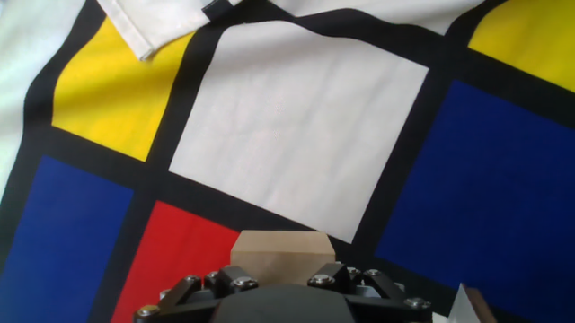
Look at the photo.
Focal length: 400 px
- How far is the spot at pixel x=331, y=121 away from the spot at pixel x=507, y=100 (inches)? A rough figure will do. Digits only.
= 6
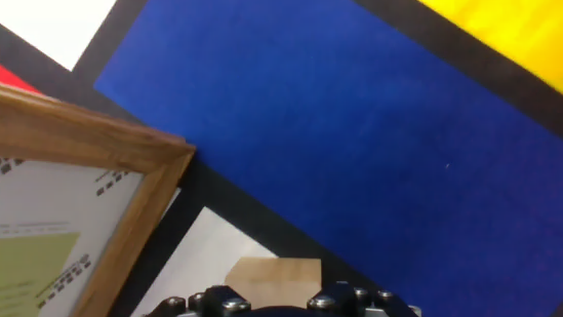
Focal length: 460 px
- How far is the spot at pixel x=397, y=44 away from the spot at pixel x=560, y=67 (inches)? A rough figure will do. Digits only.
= 4
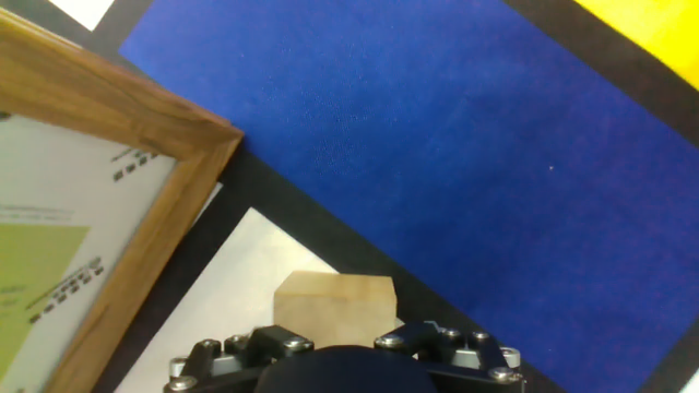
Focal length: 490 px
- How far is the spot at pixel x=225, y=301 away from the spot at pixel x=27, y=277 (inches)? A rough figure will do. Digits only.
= 4
